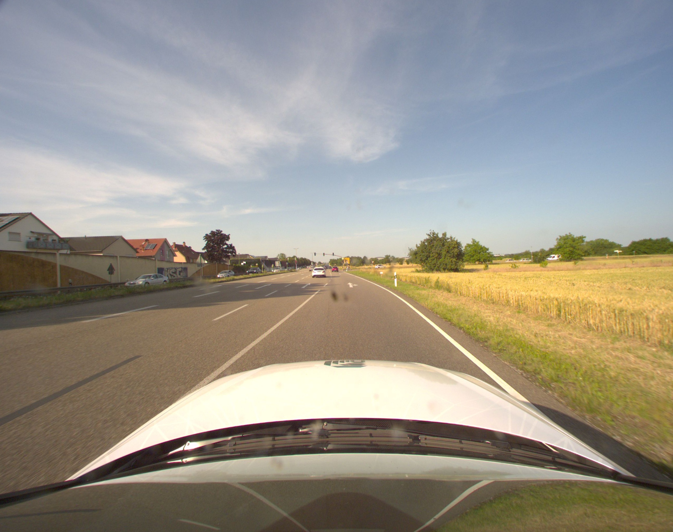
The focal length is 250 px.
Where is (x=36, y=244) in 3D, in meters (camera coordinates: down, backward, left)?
(-2.96, -36.97, 44.71)

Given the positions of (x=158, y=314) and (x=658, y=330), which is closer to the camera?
(x=658, y=330)

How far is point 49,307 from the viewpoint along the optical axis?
9.86 m

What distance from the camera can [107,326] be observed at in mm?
6678

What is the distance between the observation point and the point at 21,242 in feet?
119

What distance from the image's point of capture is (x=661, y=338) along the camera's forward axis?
4.84 metres

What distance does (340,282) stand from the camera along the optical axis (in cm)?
2340

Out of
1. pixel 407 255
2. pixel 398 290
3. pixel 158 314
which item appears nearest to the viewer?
pixel 158 314

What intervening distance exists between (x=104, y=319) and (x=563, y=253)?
99686mm

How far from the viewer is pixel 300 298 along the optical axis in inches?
467

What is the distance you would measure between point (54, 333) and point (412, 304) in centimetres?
1040

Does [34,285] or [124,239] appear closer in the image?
[34,285]

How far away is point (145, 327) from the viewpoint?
6485 millimetres

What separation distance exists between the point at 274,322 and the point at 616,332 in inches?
321

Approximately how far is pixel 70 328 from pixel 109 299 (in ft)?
25.6

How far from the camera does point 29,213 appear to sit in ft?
123

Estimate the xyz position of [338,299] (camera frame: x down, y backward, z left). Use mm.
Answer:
(1591, -11755, 117)

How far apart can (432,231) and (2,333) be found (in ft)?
114

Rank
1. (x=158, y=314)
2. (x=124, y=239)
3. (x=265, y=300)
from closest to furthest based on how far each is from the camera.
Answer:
1. (x=158, y=314)
2. (x=265, y=300)
3. (x=124, y=239)

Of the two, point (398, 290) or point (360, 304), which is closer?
point (360, 304)

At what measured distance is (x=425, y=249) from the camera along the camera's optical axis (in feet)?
109

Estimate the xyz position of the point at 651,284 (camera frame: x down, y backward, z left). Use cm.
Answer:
(97, -1236, -1525)

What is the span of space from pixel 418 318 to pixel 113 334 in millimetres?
7589
